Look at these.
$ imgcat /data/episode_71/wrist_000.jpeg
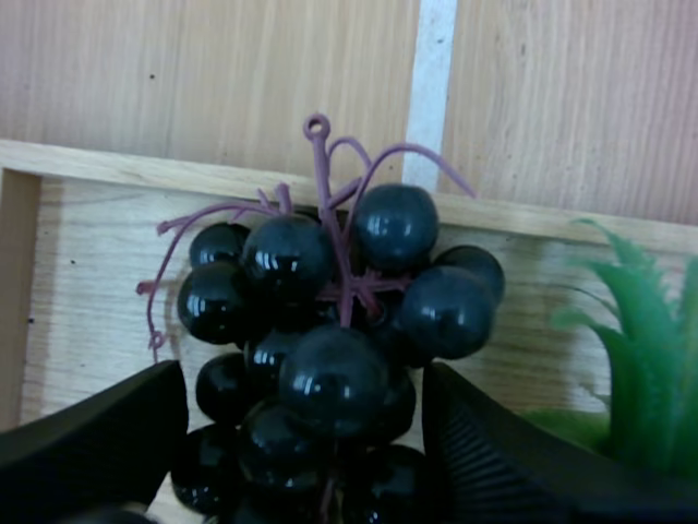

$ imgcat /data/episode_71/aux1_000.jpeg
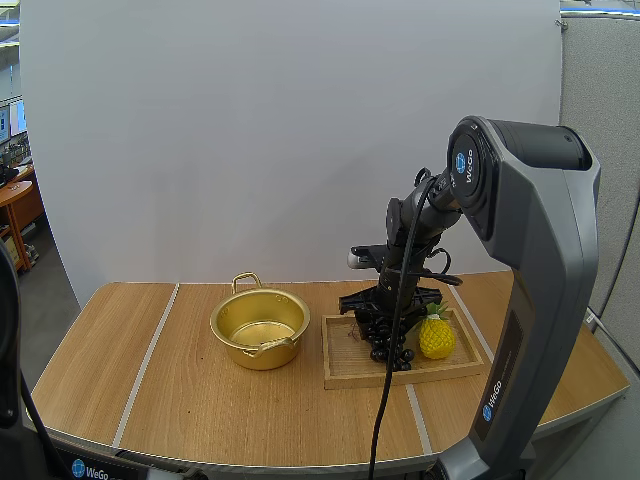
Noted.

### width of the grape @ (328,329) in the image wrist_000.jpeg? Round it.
2 centimetres

